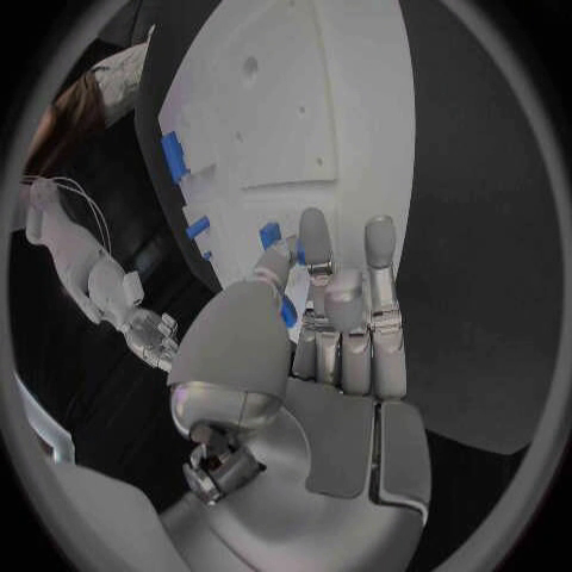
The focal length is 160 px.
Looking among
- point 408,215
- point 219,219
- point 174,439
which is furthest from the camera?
point 174,439

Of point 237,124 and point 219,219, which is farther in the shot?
point 219,219

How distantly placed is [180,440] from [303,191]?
0.88 metres

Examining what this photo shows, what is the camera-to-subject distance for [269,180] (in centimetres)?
12.8

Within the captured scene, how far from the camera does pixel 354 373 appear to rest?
76 millimetres

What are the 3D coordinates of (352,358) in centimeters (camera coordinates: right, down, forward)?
(3.3, 3.0, 7.8)

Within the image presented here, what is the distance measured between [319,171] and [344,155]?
1.9 centimetres

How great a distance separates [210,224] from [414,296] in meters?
0.27

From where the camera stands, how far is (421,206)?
7.8 centimetres

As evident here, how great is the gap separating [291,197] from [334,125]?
0.06 m

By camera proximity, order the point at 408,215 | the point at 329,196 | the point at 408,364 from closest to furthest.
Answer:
the point at 408,215 < the point at 329,196 < the point at 408,364

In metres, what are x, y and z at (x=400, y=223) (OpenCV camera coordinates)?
(0.075, -0.034, 0.091)

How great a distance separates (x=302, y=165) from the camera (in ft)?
0.35

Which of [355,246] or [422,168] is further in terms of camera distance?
[355,246]

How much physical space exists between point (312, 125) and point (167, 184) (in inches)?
17.00

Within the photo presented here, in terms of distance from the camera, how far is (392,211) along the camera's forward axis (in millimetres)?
91

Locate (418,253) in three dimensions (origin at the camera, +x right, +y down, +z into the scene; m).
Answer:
(0.093, -0.019, 0.093)

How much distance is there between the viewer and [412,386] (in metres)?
0.16

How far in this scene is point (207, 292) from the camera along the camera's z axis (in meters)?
1.19

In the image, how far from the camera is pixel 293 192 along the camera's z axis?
5.12 inches

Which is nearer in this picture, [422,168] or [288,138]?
[422,168]

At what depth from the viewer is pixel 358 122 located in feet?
0.24

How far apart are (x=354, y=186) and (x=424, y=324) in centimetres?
11.5
